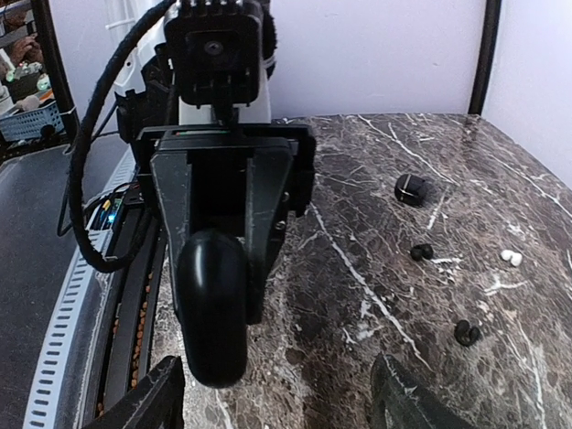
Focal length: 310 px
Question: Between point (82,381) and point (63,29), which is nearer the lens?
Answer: point (82,381)

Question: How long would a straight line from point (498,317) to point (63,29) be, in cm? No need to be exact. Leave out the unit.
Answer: 87

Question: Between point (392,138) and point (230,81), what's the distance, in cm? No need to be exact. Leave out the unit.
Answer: 50

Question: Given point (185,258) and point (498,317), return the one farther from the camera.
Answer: point (498,317)

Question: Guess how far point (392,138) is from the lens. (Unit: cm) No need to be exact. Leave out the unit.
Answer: 56

